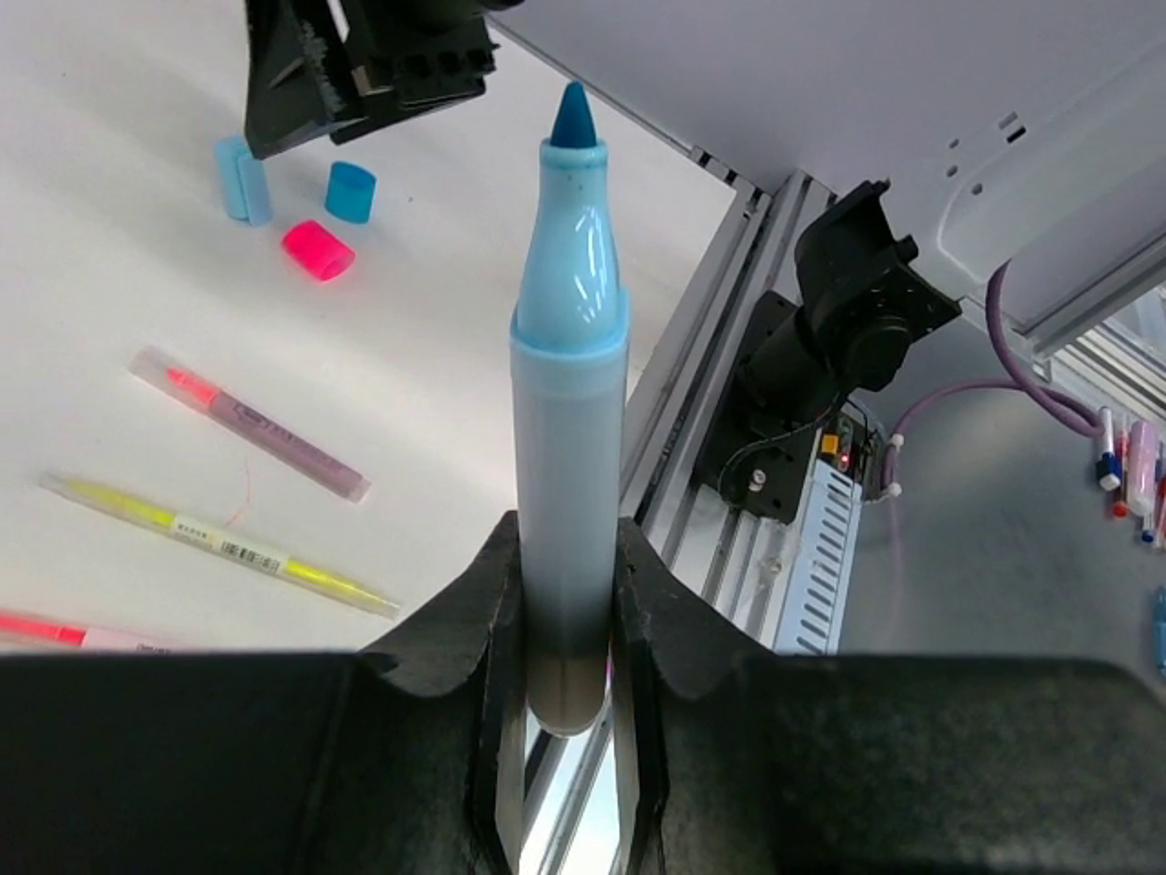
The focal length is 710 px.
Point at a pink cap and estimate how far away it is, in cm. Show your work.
Pixel: (321, 254)
Endpoints: (292, 229), (341, 270)
Span in pixels = sqrt((341 - 292)**2 + (270 - 229)**2) = 64 px
Physical span ~ 3.4 cm
Distance = focal length * physical span / span in pixels = 710 * 3.4 / 64 = 37.7 cm
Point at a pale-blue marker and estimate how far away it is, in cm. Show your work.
Pixel: (569, 327)
Endpoints: (513, 406), (621, 412)
Span in pixels = sqrt((621 - 513)**2 + (412 - 406)**2) = 108 px
Physical span ~ 1.3 cm
Distance = focal length * physical span / span in pixels = 710 * 1.3 / 108 = 8.5 cm
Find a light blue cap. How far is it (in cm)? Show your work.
Pixel: (350, 183)
Endpoints: (346, 220), (355, 164)
Span in pixels = sqrt((355 - 346)**2 + (220 - 164)**2) = 57 px
Physical span ~ 3.2 cm
Distance = focal length * physical span / span in pixels = 710 * 3.2 / 57 = 39.9 cm
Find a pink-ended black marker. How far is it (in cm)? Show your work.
Pixel: (152, 363)
Endpoints: (135, 355), (366, 492)
Span in pixels = sqrt((366 - 135)**2 + (492 - 355)**2) = 269 px
Physical span ~ 12.4 cm
Distance = focal length * physical span / span in pixels = 710 * 12.4 / 269 = 32.7 cm
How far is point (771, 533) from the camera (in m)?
0.431
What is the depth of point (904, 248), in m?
0.352
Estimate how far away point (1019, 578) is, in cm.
50.7
